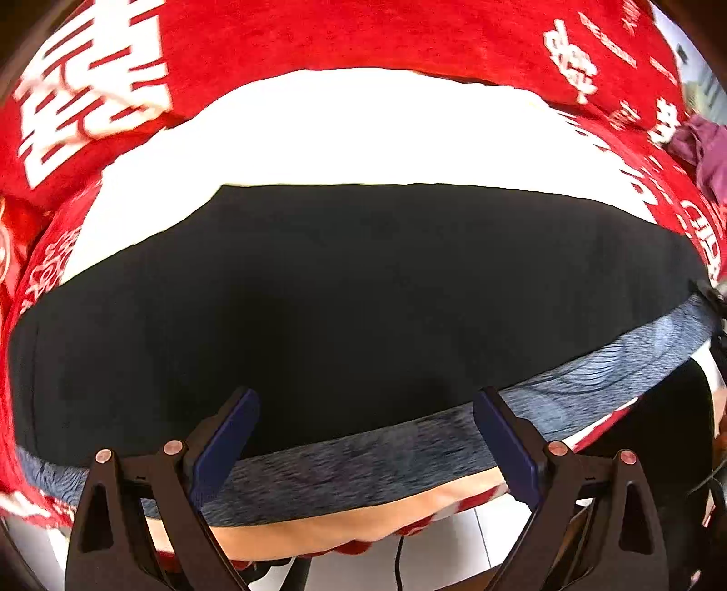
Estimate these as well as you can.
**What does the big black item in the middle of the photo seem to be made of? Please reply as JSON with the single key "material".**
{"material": "fabric"}

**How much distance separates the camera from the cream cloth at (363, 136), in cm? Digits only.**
25.6

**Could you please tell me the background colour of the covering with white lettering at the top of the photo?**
The covering with white lettering is red.

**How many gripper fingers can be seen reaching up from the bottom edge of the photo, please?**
There are two gripper fingers reaching up from the bottom edge.

